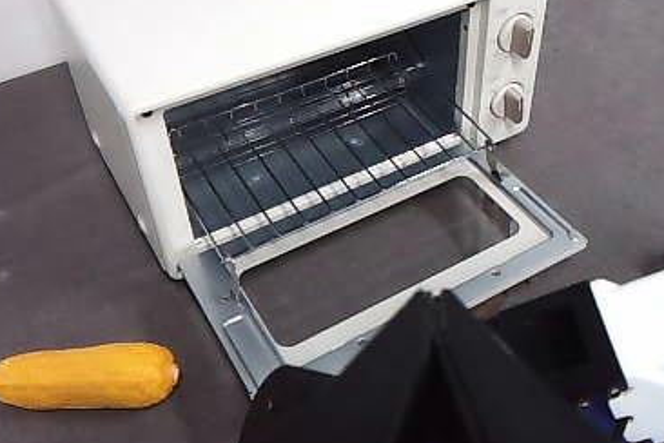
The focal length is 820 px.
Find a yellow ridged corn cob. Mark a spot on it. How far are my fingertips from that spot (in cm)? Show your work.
Where the fingertips would meet: at (439, 350), depth ~ 12.3 cm
Yellow ridged corn cob: at (126, 373), depth ~ 57.9 cm
Forward = object depth - fingertip depth = 57.9 - 12.3 = 45.6 cm
Right of the fingertips ~ -21.5 cm
Down from the fingertips ~ 12.5 cm
Distance = sqrt(forward**2 + right**2 + down**2) = sqrt(45.6**2 + (-21.5)**2 + 12.5**2) = 51.9 cm
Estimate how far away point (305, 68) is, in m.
0.78
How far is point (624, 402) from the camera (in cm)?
37.4
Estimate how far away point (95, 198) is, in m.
0.75
